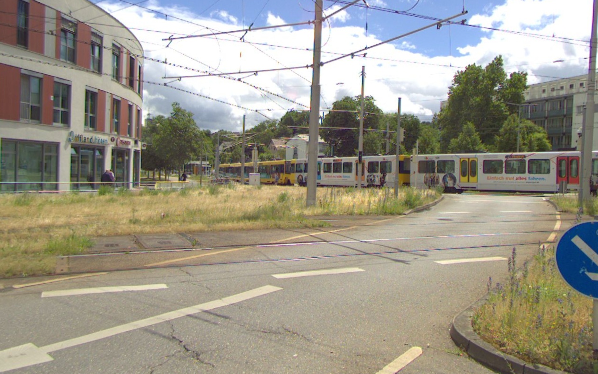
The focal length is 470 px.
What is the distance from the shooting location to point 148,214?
12.6m

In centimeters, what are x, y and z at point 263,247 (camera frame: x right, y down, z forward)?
(-67, 106, 853)

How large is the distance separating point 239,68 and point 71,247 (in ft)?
38.5

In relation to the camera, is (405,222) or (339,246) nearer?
(339,246)

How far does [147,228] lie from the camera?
35.0ft

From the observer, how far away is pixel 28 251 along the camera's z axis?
25.7ft

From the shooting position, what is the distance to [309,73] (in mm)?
16981

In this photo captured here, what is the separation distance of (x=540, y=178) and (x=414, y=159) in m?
9.86

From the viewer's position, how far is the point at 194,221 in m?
11.6

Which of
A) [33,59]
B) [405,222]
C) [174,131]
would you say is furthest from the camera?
[174,131]

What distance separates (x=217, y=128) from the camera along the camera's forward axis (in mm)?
62704

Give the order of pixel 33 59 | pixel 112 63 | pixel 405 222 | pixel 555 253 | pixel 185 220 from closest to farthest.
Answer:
pixel 555 253
pixel 185 220
pixel 405 222
pixel 33 59
pixel 112 63

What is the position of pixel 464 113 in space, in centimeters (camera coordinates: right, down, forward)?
(2677, -1147, 7741)

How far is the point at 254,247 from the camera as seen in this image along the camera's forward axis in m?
8.70

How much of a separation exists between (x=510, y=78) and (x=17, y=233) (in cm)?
8143

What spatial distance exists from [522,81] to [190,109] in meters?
60.4

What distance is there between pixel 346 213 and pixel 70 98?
2270 cm

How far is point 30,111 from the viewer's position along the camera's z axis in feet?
86.5

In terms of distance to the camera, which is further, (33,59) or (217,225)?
(33,59)

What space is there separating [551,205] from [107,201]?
1780cm

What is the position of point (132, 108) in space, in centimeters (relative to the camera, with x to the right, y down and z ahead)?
(-1491, -669, 4051)

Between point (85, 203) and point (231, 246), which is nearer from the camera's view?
point (231, 246)

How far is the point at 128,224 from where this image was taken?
11123mm
